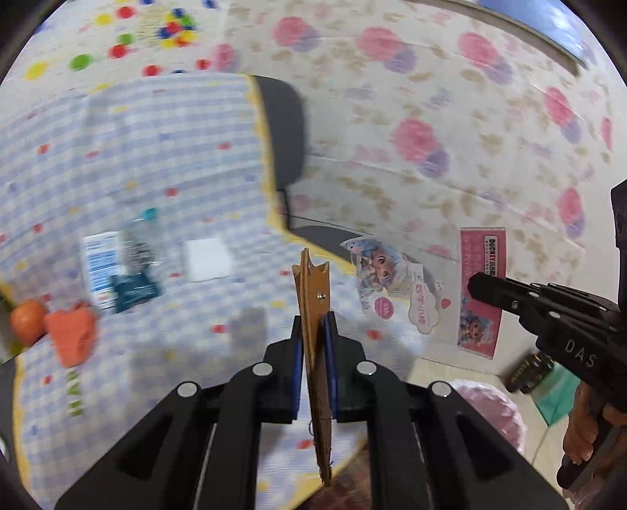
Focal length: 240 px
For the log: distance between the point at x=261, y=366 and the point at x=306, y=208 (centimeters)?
My estimate is 63.9 cm.

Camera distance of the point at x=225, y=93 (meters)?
I'd say 0.357 m.

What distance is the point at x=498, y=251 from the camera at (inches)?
The camera is 4.8 in from the point at x=498, y=251.

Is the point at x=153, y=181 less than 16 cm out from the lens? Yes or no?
No

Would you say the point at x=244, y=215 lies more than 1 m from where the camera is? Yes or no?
No

